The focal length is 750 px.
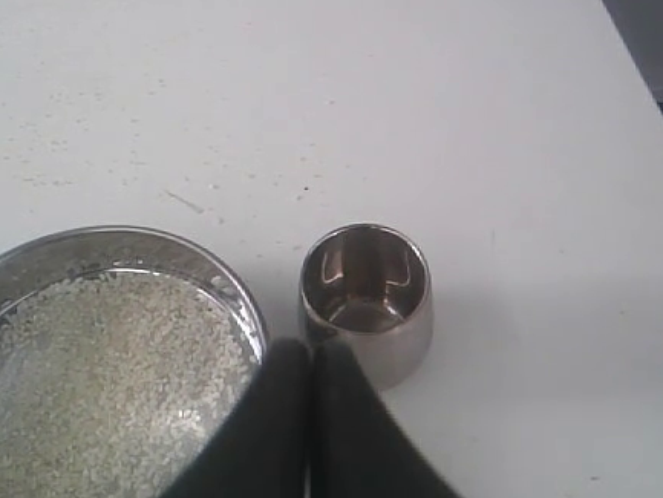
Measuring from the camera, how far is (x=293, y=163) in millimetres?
536

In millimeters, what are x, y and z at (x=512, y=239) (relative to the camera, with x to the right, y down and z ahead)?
(115, -6, 486)

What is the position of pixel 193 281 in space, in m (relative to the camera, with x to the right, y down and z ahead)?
(-0.086, 0.020, 0.471)

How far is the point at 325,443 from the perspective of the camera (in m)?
0.091

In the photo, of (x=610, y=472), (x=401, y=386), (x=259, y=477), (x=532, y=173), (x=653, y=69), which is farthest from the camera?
(x=653, y=69)

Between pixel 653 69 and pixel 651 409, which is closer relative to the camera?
pixel 651 409

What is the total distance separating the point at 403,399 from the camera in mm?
429

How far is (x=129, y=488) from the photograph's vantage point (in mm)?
409

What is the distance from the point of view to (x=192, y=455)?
0.416m

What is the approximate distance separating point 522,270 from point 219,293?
0.615ft

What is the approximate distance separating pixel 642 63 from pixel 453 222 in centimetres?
69.8

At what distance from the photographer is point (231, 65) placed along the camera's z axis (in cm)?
60.2

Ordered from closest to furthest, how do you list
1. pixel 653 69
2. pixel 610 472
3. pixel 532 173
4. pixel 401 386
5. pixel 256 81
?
pixel 610 472 → pixel 401 386 → pixel 532 173 → pixel 256 81 → pixel 653 69

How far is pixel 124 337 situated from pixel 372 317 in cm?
15.1

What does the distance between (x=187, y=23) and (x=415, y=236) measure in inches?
11.64

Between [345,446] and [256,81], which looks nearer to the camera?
[345,446]

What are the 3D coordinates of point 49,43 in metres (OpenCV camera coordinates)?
(-0.241, -0.176, 0.633)

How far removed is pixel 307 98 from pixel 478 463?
0.974 feet

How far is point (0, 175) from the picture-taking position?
0.548 m

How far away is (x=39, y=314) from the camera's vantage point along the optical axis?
46.9 cm

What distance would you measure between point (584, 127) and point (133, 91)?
1.125 ft

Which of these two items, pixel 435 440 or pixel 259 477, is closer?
pixel 259 477

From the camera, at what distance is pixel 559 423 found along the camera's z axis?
1.364ft
